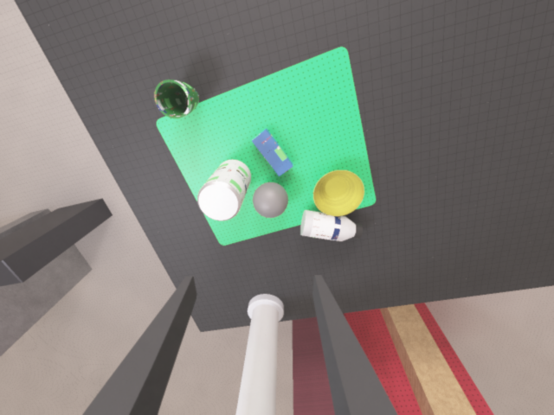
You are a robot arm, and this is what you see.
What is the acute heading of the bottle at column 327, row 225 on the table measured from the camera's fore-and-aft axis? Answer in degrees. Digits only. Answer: 86
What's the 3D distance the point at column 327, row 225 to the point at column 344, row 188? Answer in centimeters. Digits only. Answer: 7.9
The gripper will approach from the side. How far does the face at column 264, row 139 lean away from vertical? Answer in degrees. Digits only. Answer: 89
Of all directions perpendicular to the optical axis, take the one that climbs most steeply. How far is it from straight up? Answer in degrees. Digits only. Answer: 63
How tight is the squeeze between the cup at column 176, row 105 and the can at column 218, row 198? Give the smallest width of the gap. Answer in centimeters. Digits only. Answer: 9.4
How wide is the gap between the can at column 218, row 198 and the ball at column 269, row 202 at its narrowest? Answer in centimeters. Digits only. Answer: 1.3
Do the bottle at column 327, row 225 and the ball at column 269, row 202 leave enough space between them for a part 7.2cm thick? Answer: no
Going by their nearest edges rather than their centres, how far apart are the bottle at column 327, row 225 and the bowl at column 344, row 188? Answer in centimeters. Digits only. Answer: 0.6
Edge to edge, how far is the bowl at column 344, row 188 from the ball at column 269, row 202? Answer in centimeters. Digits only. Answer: 4.6
